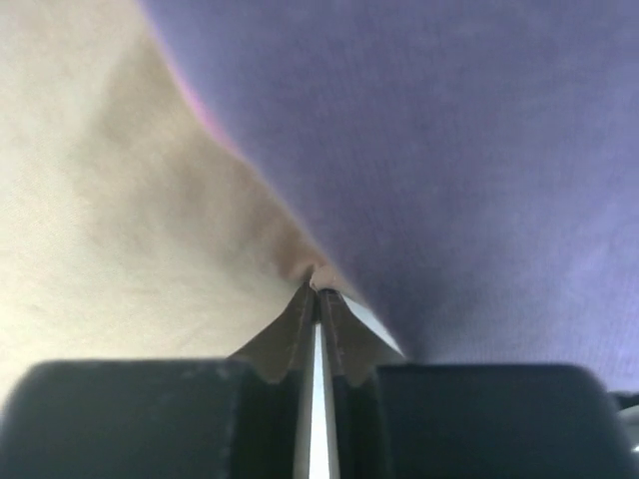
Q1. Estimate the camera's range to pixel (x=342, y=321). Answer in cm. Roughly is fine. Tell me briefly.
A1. 10 centimetres, roughly.

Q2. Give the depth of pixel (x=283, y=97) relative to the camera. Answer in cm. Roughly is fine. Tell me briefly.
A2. 13 centimetres from the camera.

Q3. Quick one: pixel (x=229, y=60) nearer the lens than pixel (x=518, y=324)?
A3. yes

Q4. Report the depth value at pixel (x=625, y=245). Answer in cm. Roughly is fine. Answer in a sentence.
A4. It's 15 centimetres away.

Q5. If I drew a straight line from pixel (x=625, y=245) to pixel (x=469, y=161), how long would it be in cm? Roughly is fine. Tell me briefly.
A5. About 7 centimetres apart.

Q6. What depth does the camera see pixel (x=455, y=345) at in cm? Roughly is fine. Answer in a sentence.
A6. It's about 17 centimetres away.

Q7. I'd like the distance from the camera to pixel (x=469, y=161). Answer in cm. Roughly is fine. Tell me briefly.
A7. About 14 centimetres.

